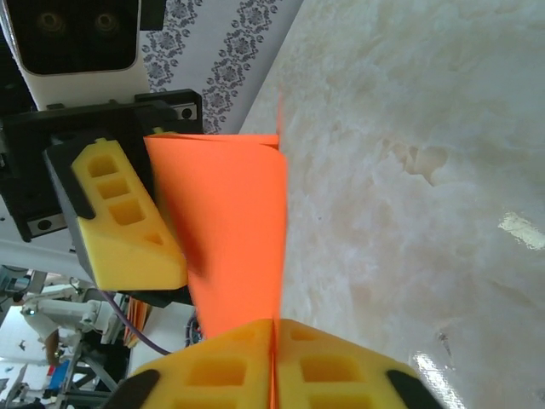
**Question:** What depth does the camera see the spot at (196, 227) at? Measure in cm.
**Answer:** Roughly 11 centimetres.

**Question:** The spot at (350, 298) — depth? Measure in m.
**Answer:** Roughly 0.28 metres.

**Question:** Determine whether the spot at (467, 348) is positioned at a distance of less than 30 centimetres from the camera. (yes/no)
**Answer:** Yes.

